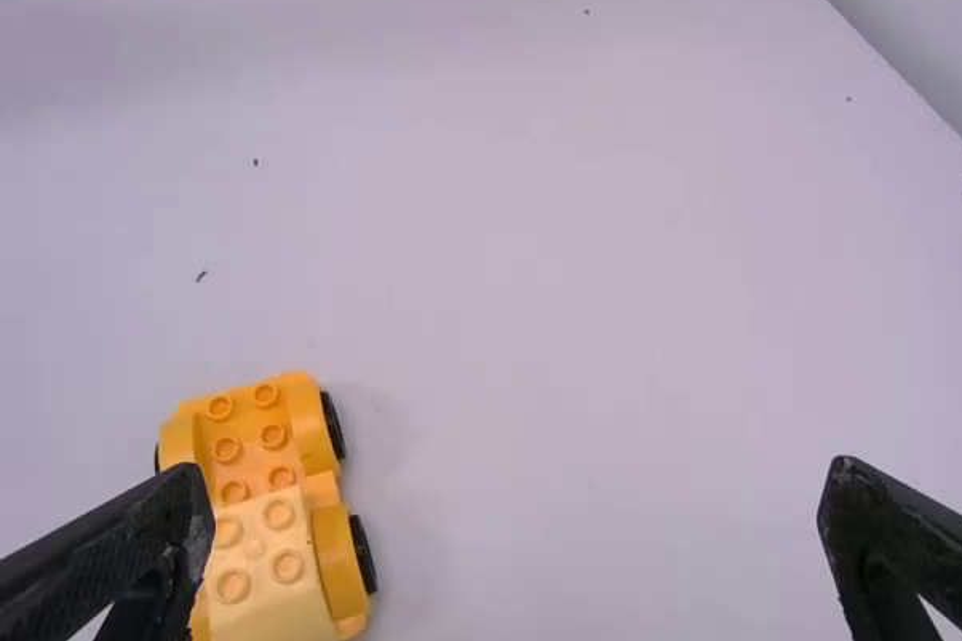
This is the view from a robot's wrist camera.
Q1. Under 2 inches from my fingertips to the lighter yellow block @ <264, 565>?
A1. nope

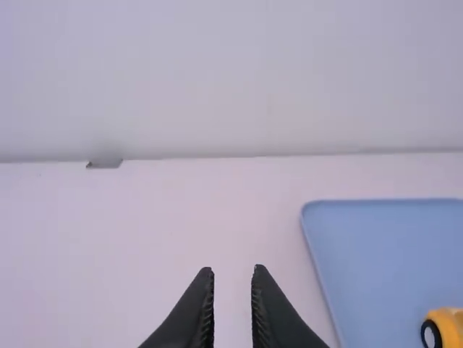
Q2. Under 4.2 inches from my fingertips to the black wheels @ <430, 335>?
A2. nope

